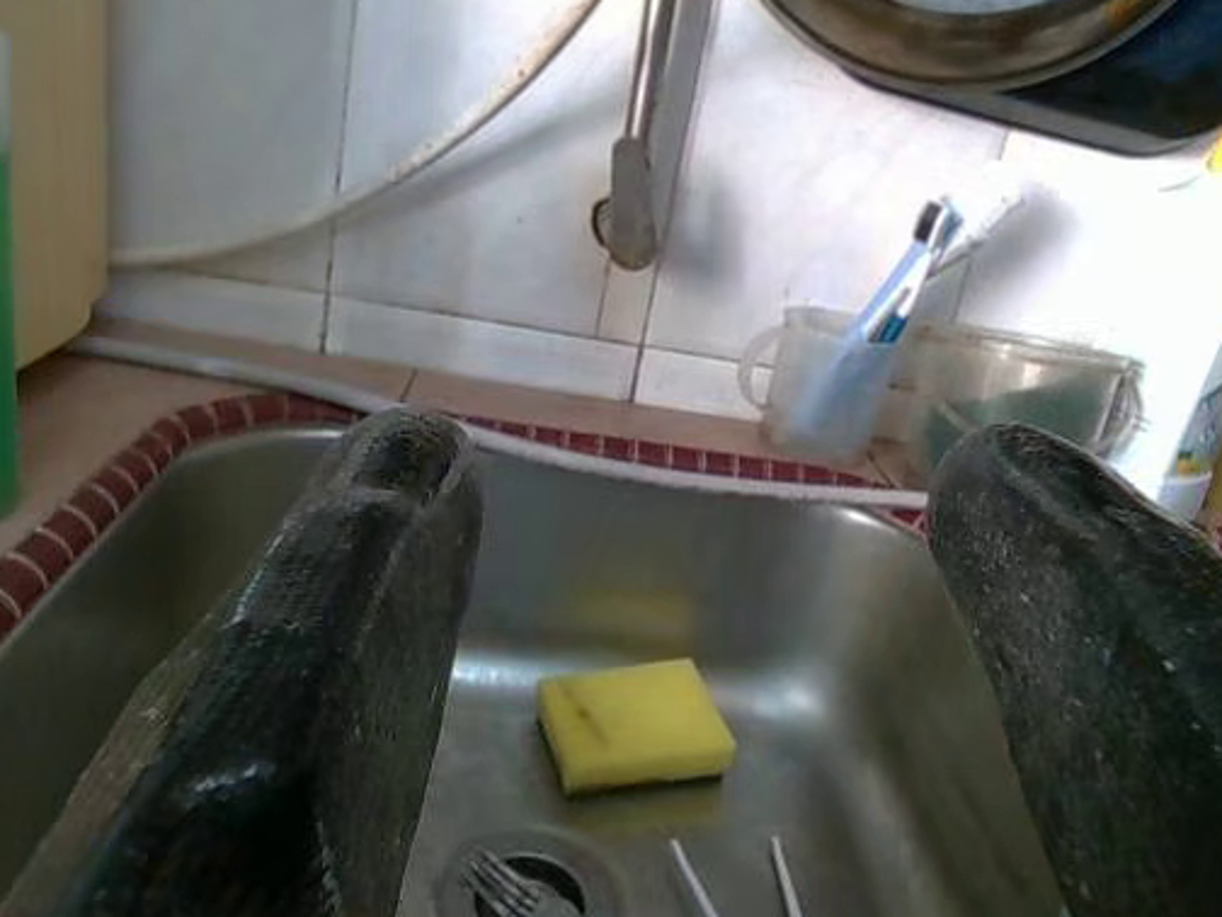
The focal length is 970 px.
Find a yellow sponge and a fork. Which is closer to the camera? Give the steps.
Yellow sponge: at (636, 724), depth ≈ 52.4 cm
Fork: at (527, 906), depth ≈ 44.0 cm
Compare the depths: 44.0 < 52.4
Answer: fork
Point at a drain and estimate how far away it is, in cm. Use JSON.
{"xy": [566, 867], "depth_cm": 46.4}
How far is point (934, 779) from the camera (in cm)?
47.7
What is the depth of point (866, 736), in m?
0.538
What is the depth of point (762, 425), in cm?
59.5
